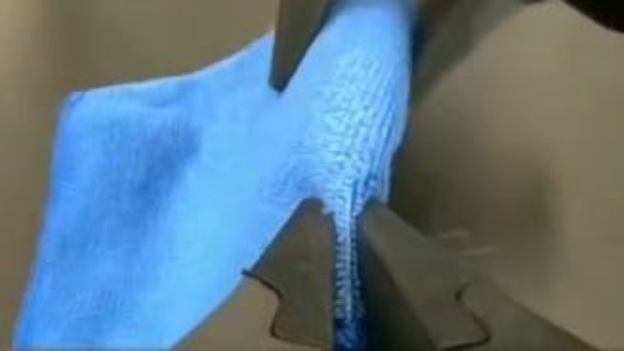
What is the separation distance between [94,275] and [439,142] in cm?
13.5

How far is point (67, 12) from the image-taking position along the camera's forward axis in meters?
0.28

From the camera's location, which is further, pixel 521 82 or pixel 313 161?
pixel 521 82

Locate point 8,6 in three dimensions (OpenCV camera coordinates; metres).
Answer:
(-0.142, -0.079, 0.277)

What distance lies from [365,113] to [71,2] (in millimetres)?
207

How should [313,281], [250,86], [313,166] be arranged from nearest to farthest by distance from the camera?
[313,281] < [313,166] < [250,86]

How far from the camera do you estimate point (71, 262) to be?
0.593ft

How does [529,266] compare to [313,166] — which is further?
[529,266]

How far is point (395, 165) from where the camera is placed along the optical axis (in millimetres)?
234

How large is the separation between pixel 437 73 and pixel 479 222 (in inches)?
2.79

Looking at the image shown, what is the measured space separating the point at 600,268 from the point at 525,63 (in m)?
0.10

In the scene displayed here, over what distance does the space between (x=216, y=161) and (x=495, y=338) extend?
12.7cm

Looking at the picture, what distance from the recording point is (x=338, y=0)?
0.17 meters

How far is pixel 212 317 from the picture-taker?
0.217 ft

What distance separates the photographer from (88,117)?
197 millimetres

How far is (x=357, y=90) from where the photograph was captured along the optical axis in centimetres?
13.5

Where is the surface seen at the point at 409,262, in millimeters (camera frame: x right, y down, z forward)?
(12, 11, 81)

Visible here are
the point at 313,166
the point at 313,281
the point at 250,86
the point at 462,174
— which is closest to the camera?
the point at 313,281

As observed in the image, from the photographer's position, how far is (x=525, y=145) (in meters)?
0.24

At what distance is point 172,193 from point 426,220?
8.9 centimetres

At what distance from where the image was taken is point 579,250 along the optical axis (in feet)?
0.71

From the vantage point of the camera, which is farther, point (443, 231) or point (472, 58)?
point (472, 58)

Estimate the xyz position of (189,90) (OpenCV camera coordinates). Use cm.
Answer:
(-3.9, -2.7, 19.7)
